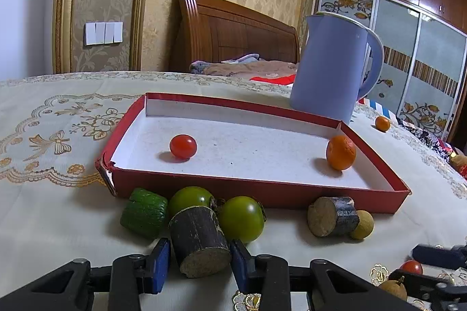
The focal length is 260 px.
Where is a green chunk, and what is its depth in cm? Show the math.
Pixel: (144, 212)
Endpoints: (136, 233), (154, 193)
Apparent span = sqrt((154 - 136)^2 + (233 - 193)^2) = 44 px
Physical span: about 3.1 cm
Distance = focal length * physical span / apparent span = 260 * 3.1 / 44 = 18.3 cm
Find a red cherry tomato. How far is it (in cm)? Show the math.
Pixel: (182, 146)
Endpoints: (169, 146), (196, 146)
Apparent span = 196 - 169 = 27 px
Physical span: about 2.8 cm
Distance = focal length * physical span / apparent span = 260 * 2.8 / 27 = 27.0 cm
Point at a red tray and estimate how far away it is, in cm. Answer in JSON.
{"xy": [263, 152], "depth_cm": 30.7}
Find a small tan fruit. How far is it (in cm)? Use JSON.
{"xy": [392, 286], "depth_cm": 13.2}
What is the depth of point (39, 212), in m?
0.18
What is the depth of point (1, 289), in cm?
11.7
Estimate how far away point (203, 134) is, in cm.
32.5
